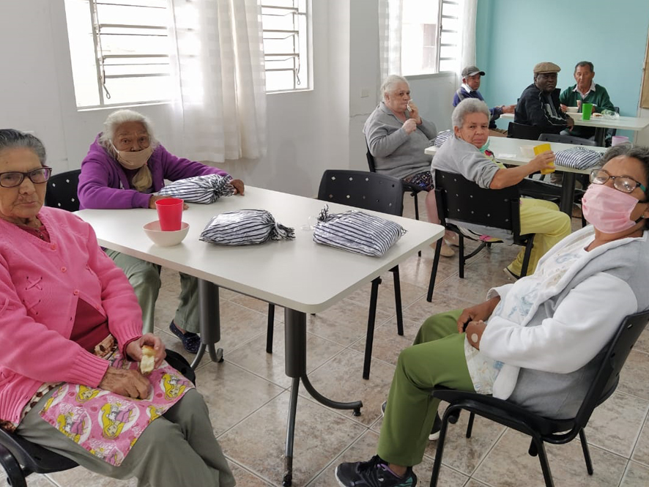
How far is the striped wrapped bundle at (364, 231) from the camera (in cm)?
177.9
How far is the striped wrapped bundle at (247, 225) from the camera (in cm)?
180.1
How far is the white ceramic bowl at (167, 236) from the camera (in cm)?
174.8
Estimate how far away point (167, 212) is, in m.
1.760
